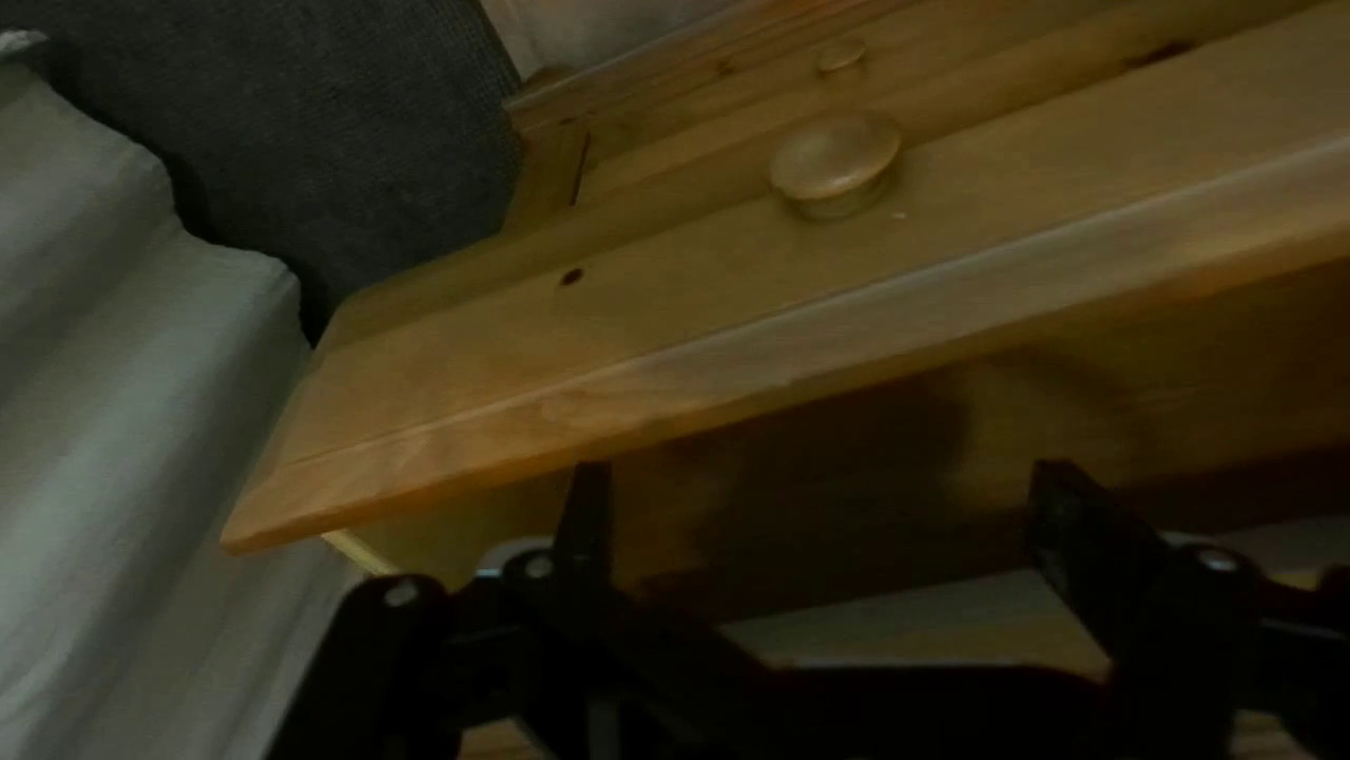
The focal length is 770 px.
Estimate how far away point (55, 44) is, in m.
0.856
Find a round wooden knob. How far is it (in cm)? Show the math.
Location: (839, 164)
Opposite edges: (794, 207), (877, 114)
Span in pixels = √((877 − 794)² + (207 − 114)²) = 125 px
True span ≈ 4.3 cm
Depth = focal length × true span ÷ span in pixels = 770 × 4.3 ÷ 125 = 26.5 cm
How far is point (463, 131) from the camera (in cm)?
94.3
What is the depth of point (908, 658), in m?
0.309
